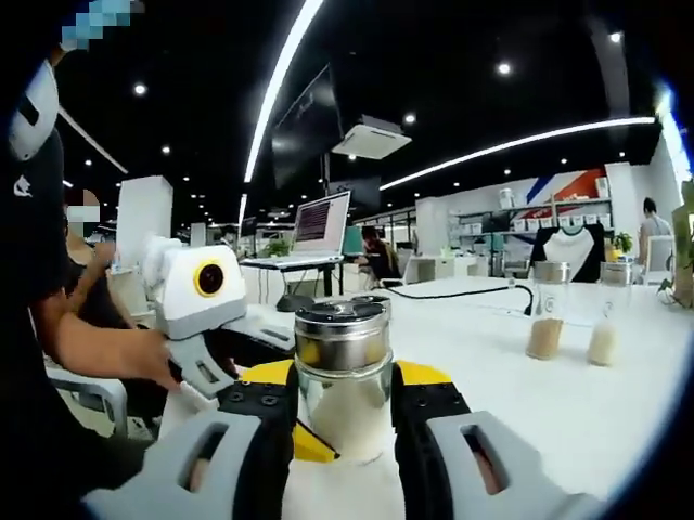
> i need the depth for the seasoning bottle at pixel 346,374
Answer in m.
0.083
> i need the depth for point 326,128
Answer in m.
0.674
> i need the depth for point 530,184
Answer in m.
3.666
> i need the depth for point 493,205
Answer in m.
4.426
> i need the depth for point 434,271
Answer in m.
3.601
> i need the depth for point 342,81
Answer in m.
2.160
